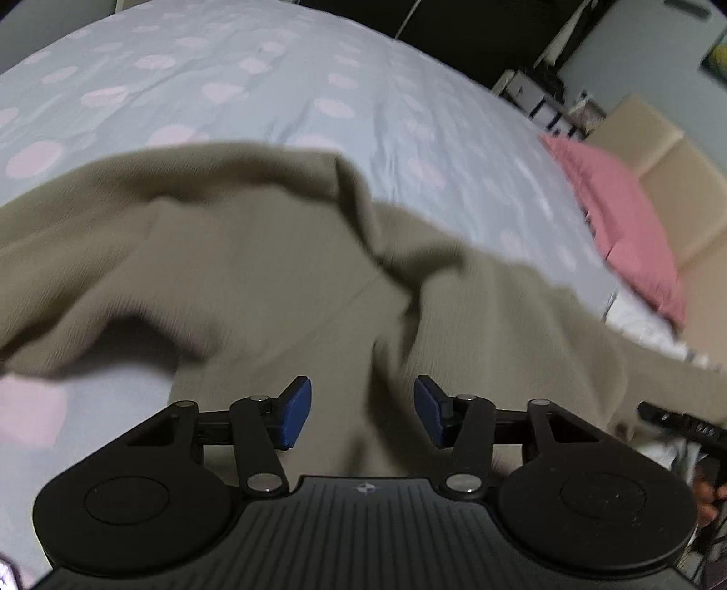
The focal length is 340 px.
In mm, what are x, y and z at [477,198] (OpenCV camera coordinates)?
(186, -176, 525)

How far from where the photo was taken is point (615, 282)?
671mm

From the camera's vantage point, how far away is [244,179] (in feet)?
0.786

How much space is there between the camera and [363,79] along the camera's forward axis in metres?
0.633

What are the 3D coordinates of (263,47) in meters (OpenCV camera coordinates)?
(-0.221, -0.559, 0.557)

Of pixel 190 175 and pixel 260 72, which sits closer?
pixel 190 175

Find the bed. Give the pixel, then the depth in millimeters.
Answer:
(273, 82), 472 millimeters

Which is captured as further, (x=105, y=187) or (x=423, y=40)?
(x=423, y=40)

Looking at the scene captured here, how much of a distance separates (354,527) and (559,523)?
1.42 inches

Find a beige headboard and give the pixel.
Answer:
(673, 182)

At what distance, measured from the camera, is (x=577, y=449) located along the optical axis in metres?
0.064

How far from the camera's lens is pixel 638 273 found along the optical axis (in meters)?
0.690

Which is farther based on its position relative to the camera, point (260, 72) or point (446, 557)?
point (260, 72)

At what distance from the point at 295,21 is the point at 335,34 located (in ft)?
0.468

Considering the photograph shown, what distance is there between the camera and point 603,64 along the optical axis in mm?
1260

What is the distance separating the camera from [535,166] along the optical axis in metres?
0.827

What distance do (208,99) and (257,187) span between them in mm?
268

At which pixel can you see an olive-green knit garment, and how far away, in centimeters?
[255, 272], 23.6 centimeters

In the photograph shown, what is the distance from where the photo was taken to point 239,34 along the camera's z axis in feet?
1.865

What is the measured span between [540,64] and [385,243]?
2.346 metres
